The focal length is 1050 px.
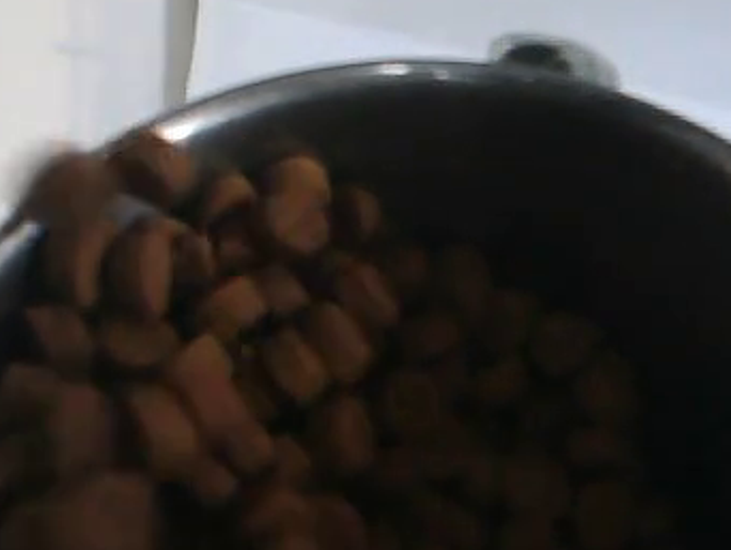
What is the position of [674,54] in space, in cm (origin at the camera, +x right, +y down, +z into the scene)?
(10.6, -7.6, 36.1)

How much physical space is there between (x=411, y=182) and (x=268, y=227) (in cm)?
1.7

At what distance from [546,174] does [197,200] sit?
1.37 inches

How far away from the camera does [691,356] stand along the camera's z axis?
0.352 feet

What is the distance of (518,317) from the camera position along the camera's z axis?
4.45 inches

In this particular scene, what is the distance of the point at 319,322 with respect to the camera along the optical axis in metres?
0.105

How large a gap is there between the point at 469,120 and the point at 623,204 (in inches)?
0.68

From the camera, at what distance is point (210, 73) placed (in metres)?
0.426

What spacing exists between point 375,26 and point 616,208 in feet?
1.016

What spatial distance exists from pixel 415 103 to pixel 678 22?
28.7 centimetres

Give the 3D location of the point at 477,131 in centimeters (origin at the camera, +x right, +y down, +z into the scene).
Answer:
(1.1, -1.4, 10.5)

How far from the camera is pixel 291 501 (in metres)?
0.095

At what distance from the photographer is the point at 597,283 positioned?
111mm

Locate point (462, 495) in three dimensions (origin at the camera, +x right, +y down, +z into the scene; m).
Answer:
(0.009, 0.021, 0.101)

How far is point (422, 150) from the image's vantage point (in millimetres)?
108

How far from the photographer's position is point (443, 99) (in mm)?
104

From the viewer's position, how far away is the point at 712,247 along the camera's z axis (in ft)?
0.328
